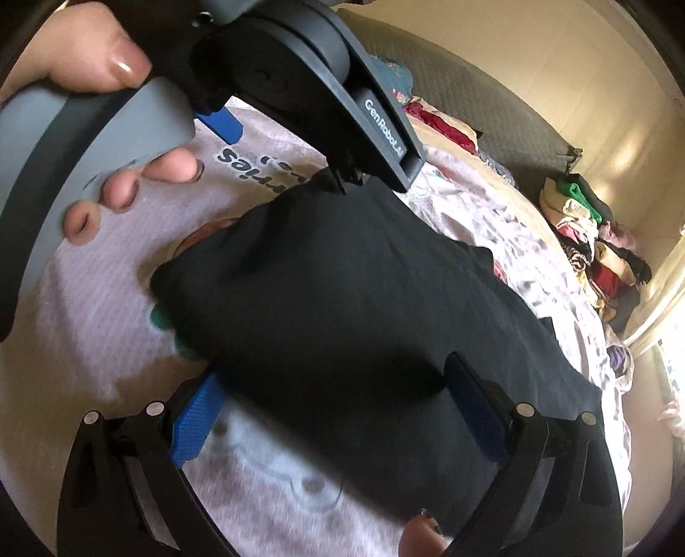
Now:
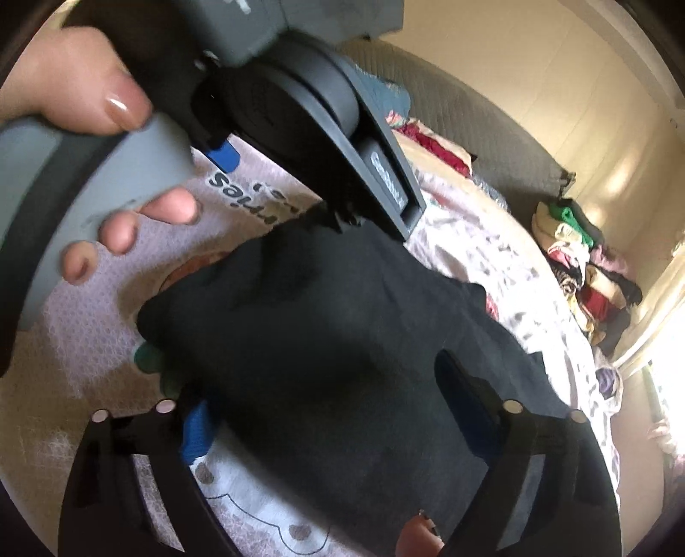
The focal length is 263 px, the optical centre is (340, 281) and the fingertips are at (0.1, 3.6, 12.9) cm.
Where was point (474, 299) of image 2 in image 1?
[481, 261]
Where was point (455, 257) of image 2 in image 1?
[461, 224]
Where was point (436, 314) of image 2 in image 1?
[443, 272]
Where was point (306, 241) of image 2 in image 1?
[310, 203]
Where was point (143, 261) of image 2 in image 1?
[160, 230]
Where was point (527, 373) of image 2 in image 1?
[537, 336]
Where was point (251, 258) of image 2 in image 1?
[259, 220]
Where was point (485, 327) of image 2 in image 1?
[493, 288]
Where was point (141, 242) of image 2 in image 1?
[155, 211]
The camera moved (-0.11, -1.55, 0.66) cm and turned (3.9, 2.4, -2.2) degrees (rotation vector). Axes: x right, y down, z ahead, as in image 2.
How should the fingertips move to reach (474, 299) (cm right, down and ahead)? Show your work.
In image 1: (481, 261)
Lens distortion: too large to triangulate
Depth by eye ≈ 23.2 cm
Right of the camera ≈ 13.1 cm
Down from the camera ≈ 1.8 cm
From the fingertips = (right, down, depth) - fingertips = (13.1, 1.8, 23.2) - (0.1, 3.6, 12.9) = (13.0, -1.8, 10.3) cm
If I closed now, would that point be between the fingertips? no
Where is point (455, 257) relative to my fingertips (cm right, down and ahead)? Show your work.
In image 1: (461, 224)
Lens distortion: small
Without the rotation = (461, 224) rotated by (-3.9, -2.4, 2.2) degrees = (448, 248)
Shift in y = 248 - 257 = -9 px, too small to triangulate
Depth by eye ≈ 30.8 cm
Right of the camera ≈ 14.5 cm
Down from the camera ≈ -3.0 cm
From the fingertips = (right, down, depth) - fingertips = (14.5, -3.0, 30.8) - (0.1, 3.6, 12.9) = (14.4, -6.6, 17.9) cm
If I closed now, would that point be between the fingertips? no
